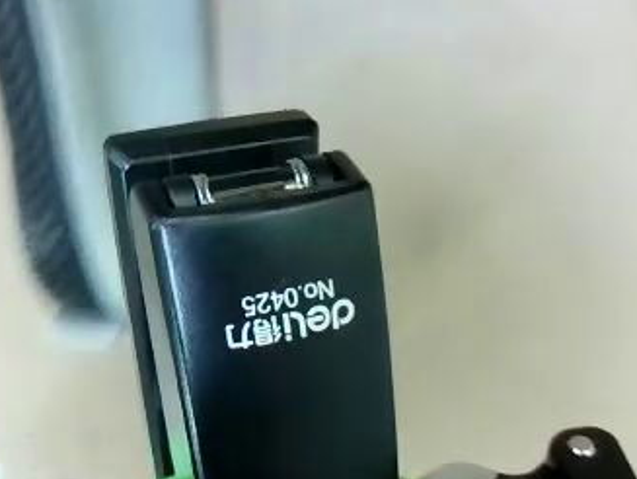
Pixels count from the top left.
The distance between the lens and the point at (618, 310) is 29 cm.
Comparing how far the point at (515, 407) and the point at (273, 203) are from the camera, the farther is the point at (515, 407).
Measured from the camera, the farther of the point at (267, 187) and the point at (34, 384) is the point at (34, 384).
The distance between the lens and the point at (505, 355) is 30 cm.
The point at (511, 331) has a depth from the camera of 30 cm.
